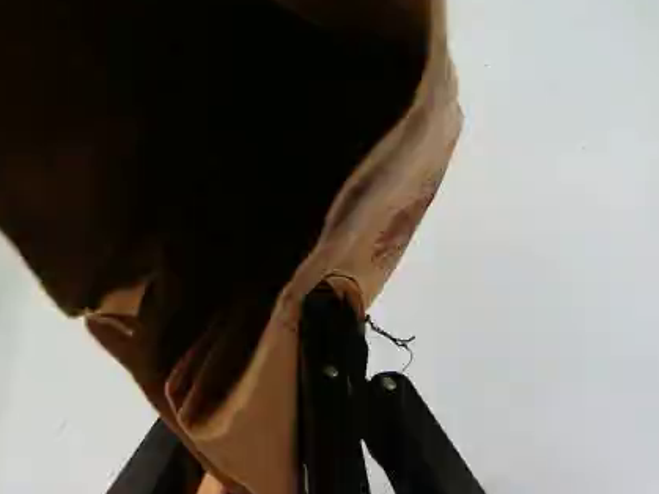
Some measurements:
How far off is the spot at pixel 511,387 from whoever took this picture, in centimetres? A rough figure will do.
90 cm.
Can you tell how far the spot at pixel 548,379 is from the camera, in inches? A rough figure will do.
36 in.
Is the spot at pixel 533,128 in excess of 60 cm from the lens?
Yes.
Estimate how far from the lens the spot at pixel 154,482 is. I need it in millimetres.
95 mm.
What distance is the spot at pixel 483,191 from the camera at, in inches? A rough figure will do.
41 in.
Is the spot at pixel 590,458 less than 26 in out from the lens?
No.
